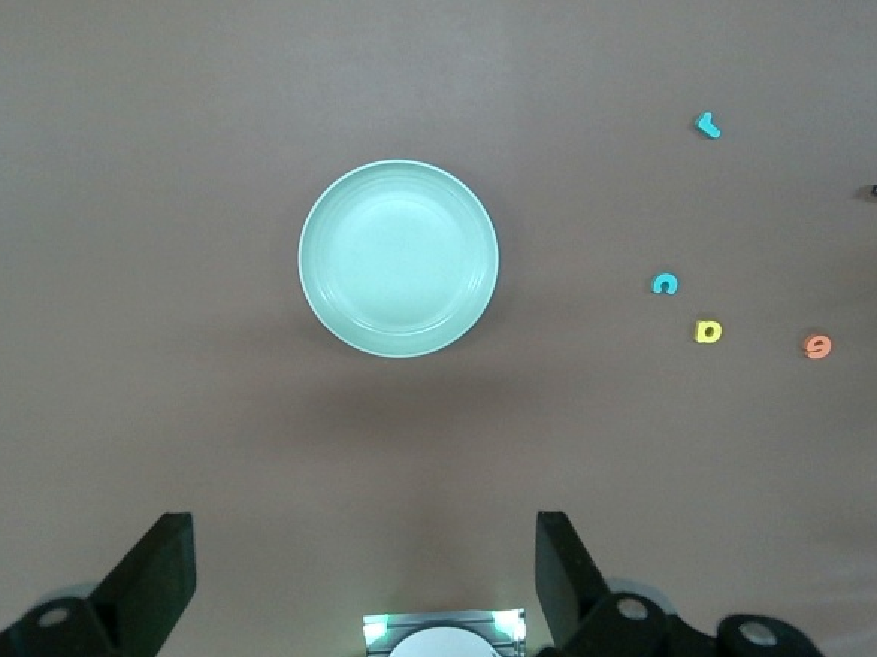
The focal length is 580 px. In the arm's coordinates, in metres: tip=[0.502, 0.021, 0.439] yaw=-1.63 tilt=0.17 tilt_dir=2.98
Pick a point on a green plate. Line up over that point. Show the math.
Green plate: at (396, 257)
Where the gripper would land: (400, 258)
Error right in the picture ≈ -0.004 m
Error up in the picture ≈ 0.001 m
Picture right, in the arm's axes = (cos(yaw), sin(yaw)) = (cos(-1.63), sin(-1.63)) = (-0.059, -0.998)
Picture up, in the arm's axes = (-sin(yaw), cos(yaw)) = (0.998, -0.059)
Move = error right × picture right + error up × picture up = -0.004 × (-0.059, -0.998) + 0.001 × (0.998, -0.059) = (0.001, 0.004) m
Target = tip + move = (0.502, 0.021) + (0.001, 0.004) = (0.503, 0.025) m
Length of the move = √(0.001² + 0.004²) = 0.004 m
Lined up before the move (within 0.02 m)? 0.004 < 0.02, so yes
